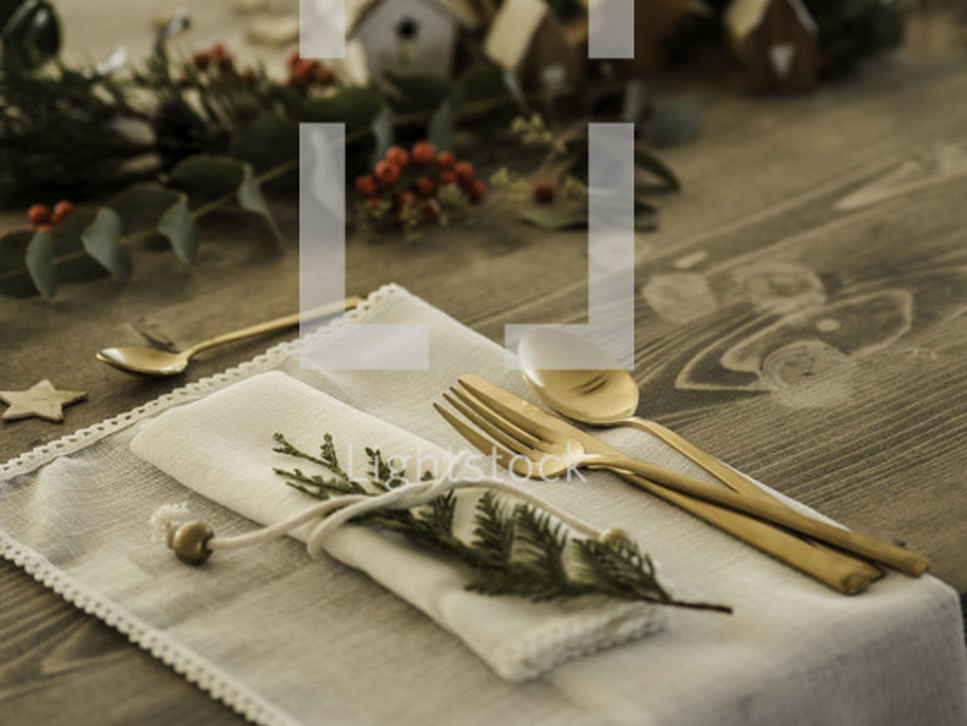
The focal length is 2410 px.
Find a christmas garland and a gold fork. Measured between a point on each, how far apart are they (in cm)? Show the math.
Christmas garland: at (411, 133), depth ≈ 119.1 cm
Gold fork: at (569, 455), depth ≈ 93.3 cm
Difference across the image ≈ 14.5 cm
Depth difference = 119.1 − 93.3 = 25.8 cm
Total distance = √(difference across the image² + depth difference²) = √(14.5² + 25.8²) = 29.6 cm
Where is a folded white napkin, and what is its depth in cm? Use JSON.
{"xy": [400, 566], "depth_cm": 86.8}
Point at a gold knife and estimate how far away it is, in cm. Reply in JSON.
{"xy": [714, 513], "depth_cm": 90.0}
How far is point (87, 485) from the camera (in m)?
0.949
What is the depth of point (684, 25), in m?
1.278
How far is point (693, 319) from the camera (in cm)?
104.4
